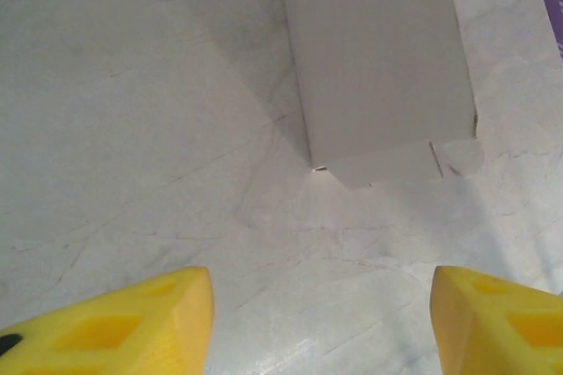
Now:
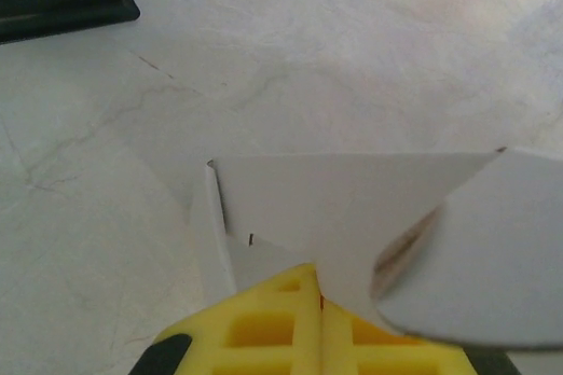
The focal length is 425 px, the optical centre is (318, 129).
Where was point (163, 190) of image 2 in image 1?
out of view
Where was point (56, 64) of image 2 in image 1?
out of view
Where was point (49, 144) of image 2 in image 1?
out of view
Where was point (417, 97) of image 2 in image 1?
out of view
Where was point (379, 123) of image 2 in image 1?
out of view
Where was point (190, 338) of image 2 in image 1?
on the gripper
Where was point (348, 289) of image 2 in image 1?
moved
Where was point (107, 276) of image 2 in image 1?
[83, 40]
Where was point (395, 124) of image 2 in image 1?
out of view
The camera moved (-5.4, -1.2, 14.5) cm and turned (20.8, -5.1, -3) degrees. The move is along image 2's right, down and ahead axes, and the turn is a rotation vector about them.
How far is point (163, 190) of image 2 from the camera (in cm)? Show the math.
Match in image 1: out of view, so can't triangulate
Depth by eye ≈ 16.6 cm
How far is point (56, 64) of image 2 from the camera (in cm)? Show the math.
Match in image 1: out of view, so can't triangulate
Depth by eye ≈ 16.7 cm
